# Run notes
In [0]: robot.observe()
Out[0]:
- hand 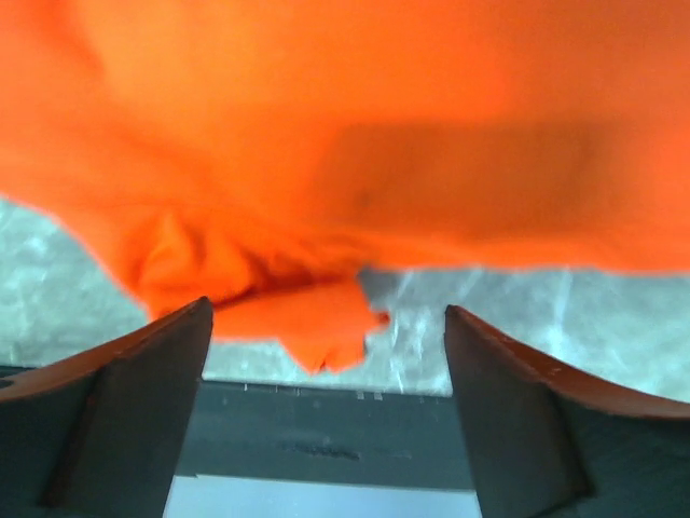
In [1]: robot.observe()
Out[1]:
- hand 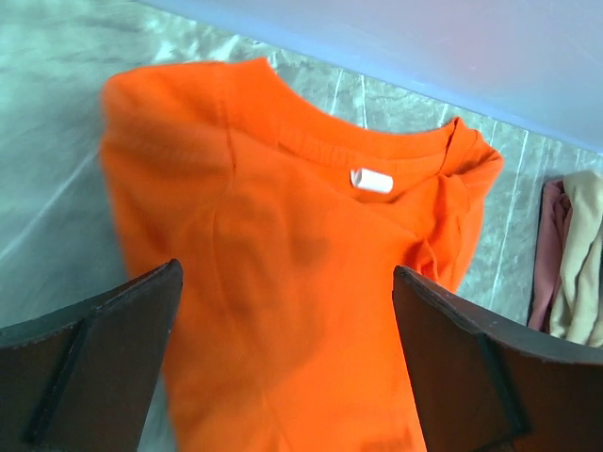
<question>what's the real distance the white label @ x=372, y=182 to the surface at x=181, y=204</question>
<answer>11.5 centimeters</answer>
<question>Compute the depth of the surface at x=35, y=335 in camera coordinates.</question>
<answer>7.6 centimeters</answer>
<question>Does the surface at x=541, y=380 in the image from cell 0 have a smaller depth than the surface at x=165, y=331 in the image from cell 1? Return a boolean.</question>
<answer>True</answer>
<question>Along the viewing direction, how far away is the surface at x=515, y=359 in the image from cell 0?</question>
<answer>9.3 centimeters</answer>
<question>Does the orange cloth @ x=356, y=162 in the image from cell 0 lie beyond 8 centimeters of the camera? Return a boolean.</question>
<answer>True</answer>
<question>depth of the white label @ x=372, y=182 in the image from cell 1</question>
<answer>22.1 centimeters</answer>
